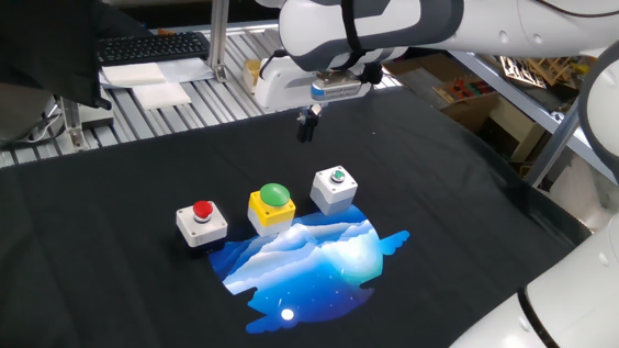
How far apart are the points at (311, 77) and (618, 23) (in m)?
0.465
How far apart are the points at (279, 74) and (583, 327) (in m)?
0.507
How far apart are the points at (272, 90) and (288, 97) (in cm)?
3.3
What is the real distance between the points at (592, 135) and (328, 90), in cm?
51.0
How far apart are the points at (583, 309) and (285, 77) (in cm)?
49.8
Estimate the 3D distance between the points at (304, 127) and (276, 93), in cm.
11.5
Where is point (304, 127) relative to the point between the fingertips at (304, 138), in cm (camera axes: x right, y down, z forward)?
0.2, -1.5, -3.1
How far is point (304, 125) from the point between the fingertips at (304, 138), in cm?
3.8
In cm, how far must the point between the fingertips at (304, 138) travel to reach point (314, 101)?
9.7
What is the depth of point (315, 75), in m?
0.752
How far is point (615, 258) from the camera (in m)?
0.407
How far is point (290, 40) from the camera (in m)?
0.583
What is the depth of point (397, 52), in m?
0.647
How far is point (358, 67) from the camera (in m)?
0.782
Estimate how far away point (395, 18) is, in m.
0.478
